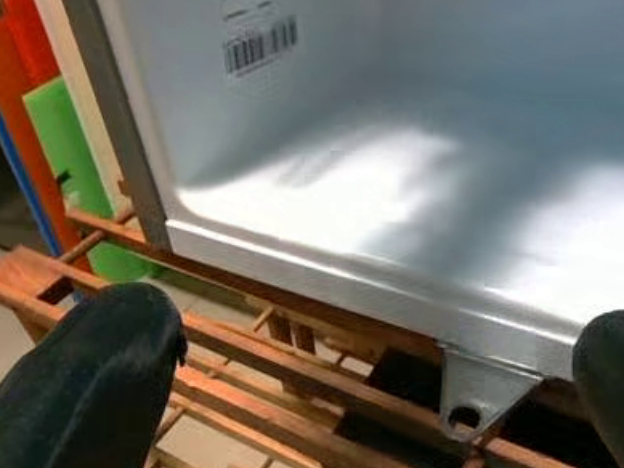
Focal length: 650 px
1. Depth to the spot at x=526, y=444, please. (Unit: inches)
Roughly 10.1 in
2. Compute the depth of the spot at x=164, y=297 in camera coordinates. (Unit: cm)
Roughly 9.4 cm
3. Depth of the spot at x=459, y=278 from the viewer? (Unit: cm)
Roughly 25.5 cm
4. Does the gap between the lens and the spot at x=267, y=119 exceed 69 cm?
No
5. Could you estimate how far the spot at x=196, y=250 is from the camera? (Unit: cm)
Roughly 33.6 cm
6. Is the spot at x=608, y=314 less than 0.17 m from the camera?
Yes
